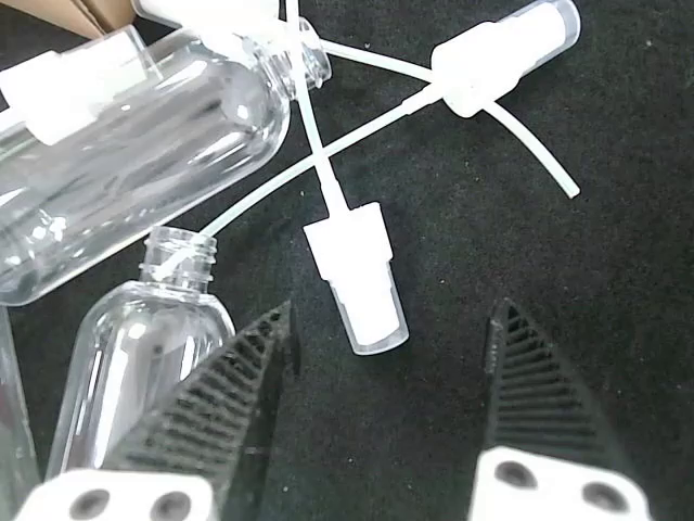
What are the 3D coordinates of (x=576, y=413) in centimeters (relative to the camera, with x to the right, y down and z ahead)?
(4.4, 2.9, 9.2)

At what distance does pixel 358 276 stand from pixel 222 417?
6.3 centimetres

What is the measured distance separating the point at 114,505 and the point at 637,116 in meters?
0.183

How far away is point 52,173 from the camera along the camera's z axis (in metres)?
0.135

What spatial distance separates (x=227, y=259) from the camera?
164 millimetres

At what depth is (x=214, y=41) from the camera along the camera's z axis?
0.144m

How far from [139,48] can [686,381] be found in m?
0.199

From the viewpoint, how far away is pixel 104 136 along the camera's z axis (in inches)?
5.46

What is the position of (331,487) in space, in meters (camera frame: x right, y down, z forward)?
(-0.003, 0.073, 0.155)

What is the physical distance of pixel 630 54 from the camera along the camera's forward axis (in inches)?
6.62

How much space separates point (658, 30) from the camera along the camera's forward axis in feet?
0.553

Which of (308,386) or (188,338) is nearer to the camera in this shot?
(188,338)

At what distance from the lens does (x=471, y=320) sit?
160 millimetres

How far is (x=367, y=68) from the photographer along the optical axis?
17.1cm

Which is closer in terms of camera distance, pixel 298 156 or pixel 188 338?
pixel 188 338

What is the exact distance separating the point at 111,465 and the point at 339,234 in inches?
3.23
